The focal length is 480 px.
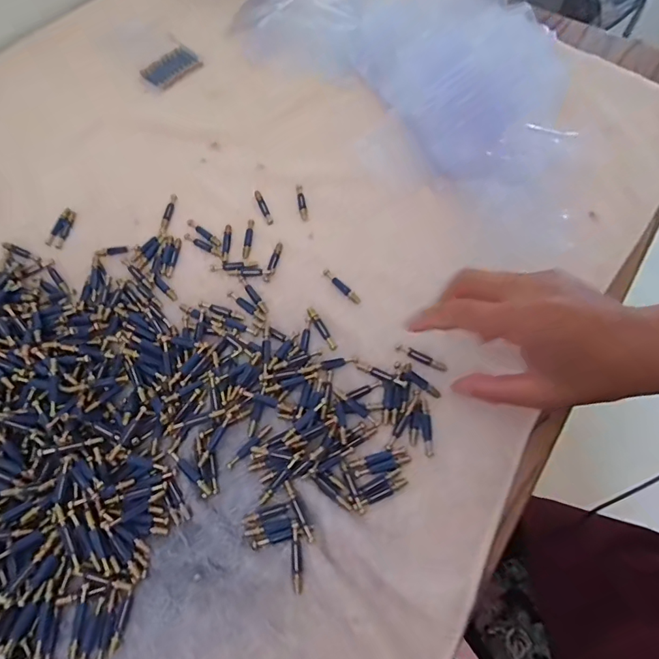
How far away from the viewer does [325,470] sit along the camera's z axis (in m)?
0.325

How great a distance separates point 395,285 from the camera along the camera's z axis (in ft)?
1.328

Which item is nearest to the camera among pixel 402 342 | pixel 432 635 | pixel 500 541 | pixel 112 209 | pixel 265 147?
pixel 432 635

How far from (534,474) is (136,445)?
0.272m

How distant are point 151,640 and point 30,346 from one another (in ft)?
0.690

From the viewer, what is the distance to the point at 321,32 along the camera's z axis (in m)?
0.530

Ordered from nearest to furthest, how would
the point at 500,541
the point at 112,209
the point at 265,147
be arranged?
the point at 500,541, the point at 112,209, the point at 265,147

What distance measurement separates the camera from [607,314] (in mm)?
292

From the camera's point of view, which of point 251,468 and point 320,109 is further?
point 320,109

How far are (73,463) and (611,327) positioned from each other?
34.3 centimetres

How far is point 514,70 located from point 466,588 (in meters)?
0.446

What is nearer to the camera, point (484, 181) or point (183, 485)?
point (183, 485)

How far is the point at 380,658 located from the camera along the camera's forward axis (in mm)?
278

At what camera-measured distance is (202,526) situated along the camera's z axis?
1.000ft

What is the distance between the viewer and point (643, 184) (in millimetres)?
461

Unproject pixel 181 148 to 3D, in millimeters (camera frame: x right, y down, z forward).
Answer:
(-149, -181, 459)

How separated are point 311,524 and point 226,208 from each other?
27.5 centimetres

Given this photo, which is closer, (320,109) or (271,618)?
(271,618)

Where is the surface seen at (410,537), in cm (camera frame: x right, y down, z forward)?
(5.0, 13.2, 31.2)

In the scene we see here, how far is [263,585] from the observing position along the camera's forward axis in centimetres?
29.4

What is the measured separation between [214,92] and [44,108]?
0.588ft

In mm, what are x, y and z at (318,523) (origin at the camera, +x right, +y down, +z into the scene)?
(-8, 124, 311)

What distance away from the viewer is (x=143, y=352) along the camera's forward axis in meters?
0.343
